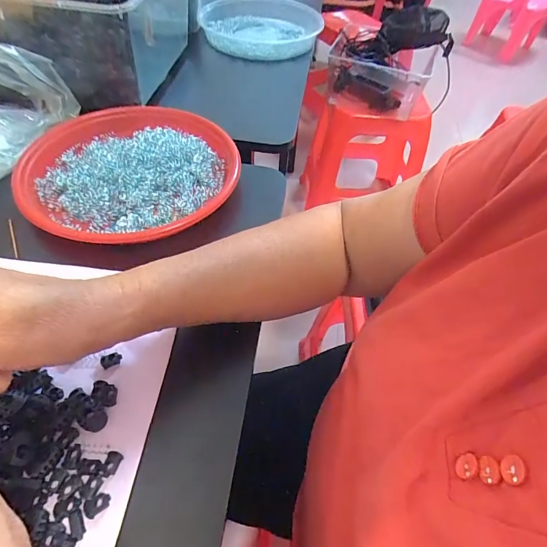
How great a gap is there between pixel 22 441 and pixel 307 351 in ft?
1.690

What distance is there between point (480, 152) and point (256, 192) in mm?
311

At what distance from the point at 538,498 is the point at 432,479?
4.8 centimetres

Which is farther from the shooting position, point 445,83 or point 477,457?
point 445,83

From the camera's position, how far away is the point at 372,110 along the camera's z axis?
1143 mm

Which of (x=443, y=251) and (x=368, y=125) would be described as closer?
(x=443, y=251)

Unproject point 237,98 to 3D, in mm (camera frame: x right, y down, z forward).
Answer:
(-84, -411, 867)

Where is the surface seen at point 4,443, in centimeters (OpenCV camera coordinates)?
(-17.7, 11.2, 25.1)

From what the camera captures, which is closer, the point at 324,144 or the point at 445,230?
the point at 445,230

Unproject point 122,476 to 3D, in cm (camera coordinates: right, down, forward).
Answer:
(-10.2, 13.7, 25.7)

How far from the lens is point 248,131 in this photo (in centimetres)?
106.0

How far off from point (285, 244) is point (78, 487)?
0.727 feet

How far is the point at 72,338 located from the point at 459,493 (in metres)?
0.216

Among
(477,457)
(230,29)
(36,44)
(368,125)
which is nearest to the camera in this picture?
(477,457)

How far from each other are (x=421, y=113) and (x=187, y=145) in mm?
995

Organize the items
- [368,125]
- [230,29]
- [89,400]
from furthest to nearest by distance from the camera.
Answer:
[368,125], [230,29], [89,400]

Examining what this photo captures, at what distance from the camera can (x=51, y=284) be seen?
0.213m

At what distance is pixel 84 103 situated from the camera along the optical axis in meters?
0.514

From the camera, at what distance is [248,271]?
0.285 meters

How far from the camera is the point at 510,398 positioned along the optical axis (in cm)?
18.0

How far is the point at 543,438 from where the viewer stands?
0.162 m

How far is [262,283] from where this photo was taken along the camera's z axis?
0.942 feet

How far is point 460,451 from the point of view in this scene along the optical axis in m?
0.191
